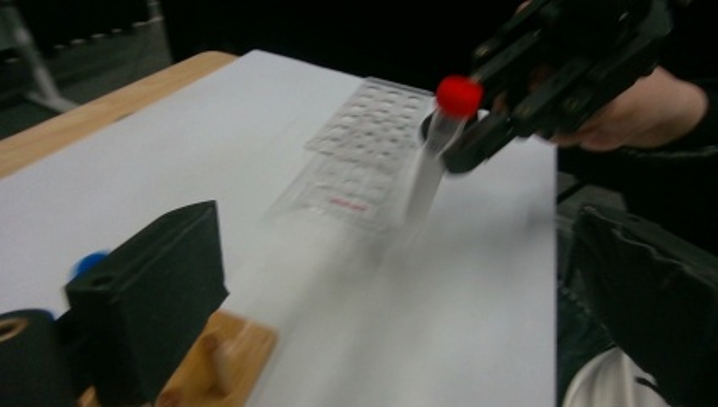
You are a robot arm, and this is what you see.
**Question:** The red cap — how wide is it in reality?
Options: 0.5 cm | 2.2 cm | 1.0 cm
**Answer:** 2.2 cm

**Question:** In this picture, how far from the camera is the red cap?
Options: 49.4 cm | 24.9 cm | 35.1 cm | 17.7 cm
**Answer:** 17.7 cm

